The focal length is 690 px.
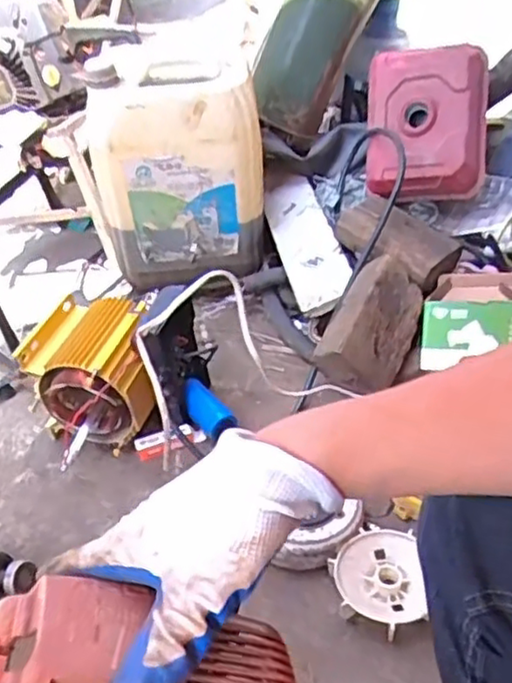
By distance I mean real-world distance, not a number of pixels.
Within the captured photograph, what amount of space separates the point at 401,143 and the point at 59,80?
0.780 m

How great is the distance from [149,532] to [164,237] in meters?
0.976

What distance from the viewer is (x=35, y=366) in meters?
0.979

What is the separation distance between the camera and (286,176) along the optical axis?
1.379 metres

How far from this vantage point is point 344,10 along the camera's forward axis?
131.6 cm

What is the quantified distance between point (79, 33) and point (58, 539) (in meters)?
1.152

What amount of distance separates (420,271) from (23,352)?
1.986 feet

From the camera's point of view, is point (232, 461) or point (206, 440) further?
point (206, 440)

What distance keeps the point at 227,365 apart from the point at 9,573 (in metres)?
0.512

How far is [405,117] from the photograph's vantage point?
121.3 centimetres

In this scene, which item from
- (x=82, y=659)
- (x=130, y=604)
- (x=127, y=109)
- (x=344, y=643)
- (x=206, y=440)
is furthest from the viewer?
(x=127, y=109)

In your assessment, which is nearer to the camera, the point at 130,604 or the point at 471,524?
the point at 130,604

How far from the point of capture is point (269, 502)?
0.304 metres

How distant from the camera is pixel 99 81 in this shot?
119.9cm

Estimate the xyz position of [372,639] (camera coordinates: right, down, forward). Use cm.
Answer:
(13.2, 33.9, 75.6)

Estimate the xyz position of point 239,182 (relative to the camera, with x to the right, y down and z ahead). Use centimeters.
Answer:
(-2.8, -26.5, 119.9)

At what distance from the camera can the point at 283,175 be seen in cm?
138.0

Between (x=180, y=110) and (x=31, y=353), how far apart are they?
44.8cm

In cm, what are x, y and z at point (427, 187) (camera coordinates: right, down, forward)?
(28.7, -25.4, 119.4)

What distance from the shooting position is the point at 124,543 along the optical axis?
32.7 cm

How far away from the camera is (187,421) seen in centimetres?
103.3

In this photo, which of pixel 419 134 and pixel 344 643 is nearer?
pixel 344 643

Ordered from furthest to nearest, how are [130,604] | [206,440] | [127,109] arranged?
[127,109] → [206,440] → [130,604]
